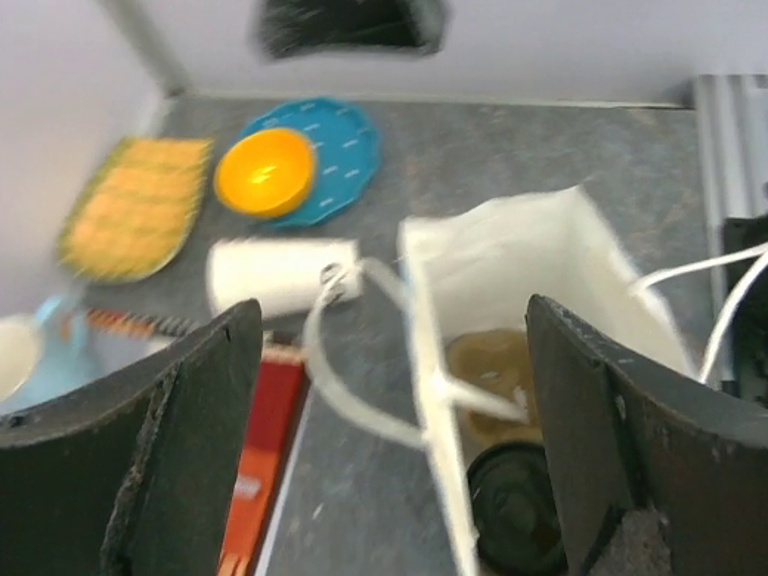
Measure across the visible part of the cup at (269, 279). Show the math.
Actual size ~ 15.3 cm
Opposite edges: (206, 279), (361, 279)
Size in the image = 361 - 206 = 155 px
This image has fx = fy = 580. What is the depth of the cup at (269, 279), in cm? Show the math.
Distance = focal length * actual size / size in the image = 580 * 15.3 / 155 = 57.3 cm
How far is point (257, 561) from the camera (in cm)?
51.6
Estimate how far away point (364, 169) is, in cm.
70.5
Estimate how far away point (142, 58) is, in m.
0.81
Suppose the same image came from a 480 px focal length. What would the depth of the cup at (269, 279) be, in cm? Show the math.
Distance = focal length * actual size / size in the image = 480 * 15.3 / 155 = 47.4 cm
